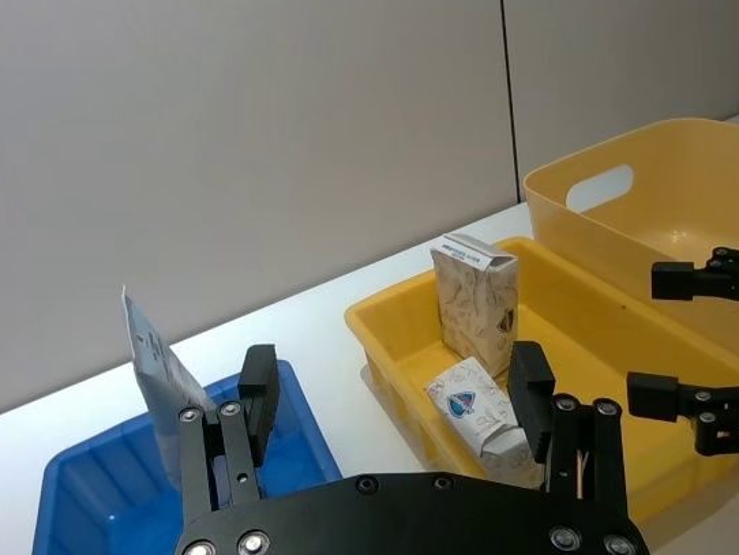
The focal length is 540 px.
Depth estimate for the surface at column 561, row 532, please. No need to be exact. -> Close to 109 millimeters.
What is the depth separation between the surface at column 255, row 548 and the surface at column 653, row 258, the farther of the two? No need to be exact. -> Depth difference is 202 millimeters.
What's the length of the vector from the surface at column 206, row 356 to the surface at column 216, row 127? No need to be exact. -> It comes to 196 millimeters.
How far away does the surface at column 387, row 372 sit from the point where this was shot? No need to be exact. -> Close to 319 millimeters.
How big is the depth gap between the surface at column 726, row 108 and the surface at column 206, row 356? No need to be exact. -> That's about 263 millimeters.
